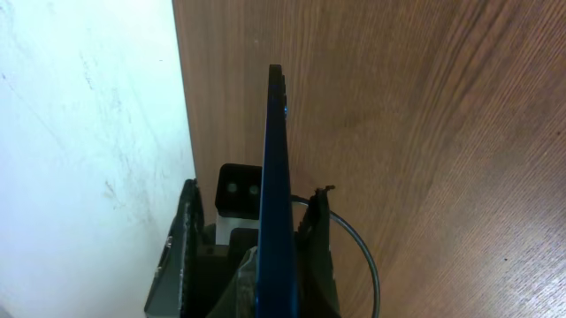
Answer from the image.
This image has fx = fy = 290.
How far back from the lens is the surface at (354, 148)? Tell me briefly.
From the viewpoint of this photo, the surface at (354, 148) is 35 cm away.

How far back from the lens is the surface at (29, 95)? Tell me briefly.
From the viewpoint of this photo, the surface at (29, 95) is 34 cm away.

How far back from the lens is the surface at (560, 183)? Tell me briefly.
From the viewpoint of this photo, the surface at (560, 183) is 24 cm away.

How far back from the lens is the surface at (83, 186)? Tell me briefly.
From the viewpoint of this photo, the surface at (83, 186) is 44 cm away.

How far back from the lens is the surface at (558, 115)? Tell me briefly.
From the viewpoint of this photo, the surface at (558, 115) is 22 cm away.

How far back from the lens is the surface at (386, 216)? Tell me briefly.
From the viewpoint of this photo, the surface at (386, 216) is 37 cm away.

